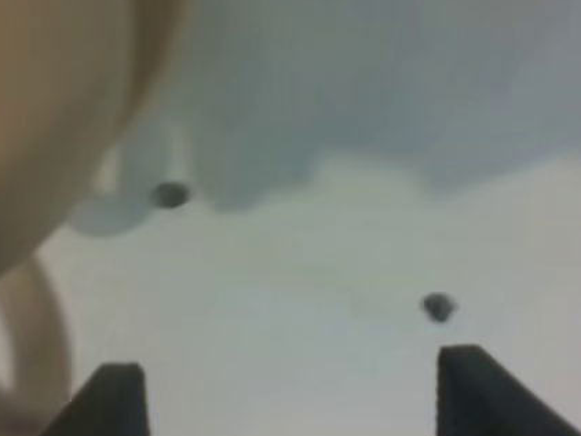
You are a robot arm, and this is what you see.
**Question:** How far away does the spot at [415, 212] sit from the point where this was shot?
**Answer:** Around 174 mm

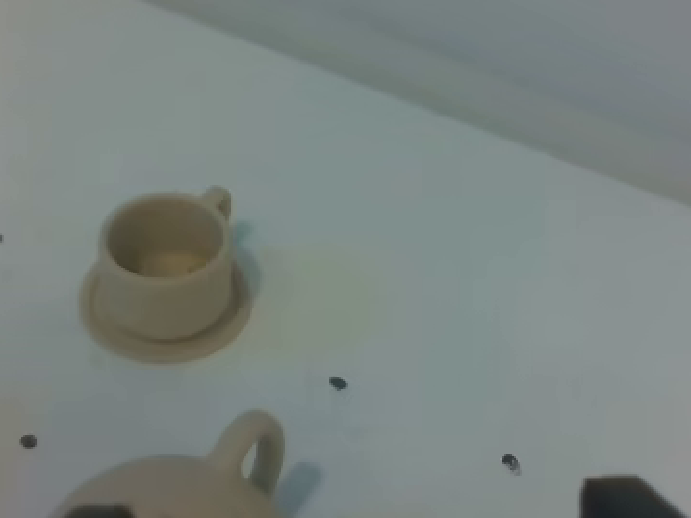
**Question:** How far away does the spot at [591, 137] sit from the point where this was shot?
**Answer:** Around 622 mm

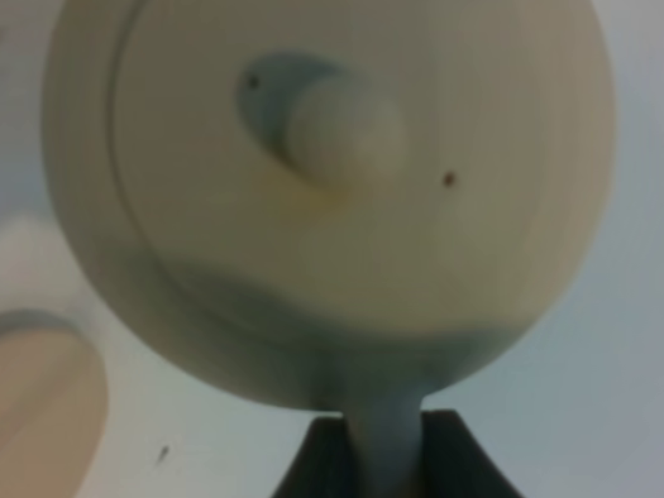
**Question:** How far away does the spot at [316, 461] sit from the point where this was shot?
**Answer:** Around 99 mm

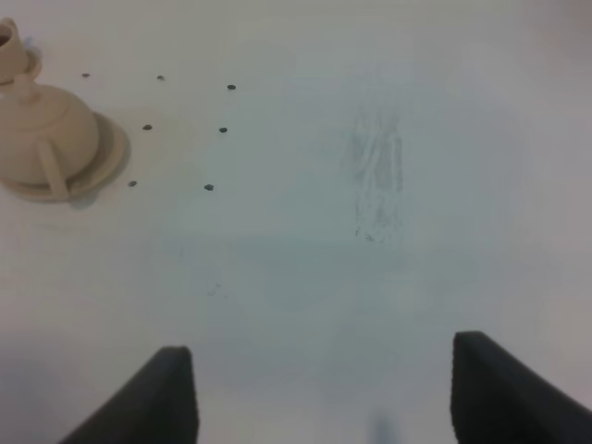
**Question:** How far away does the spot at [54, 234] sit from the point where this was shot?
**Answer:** Around 452 mm

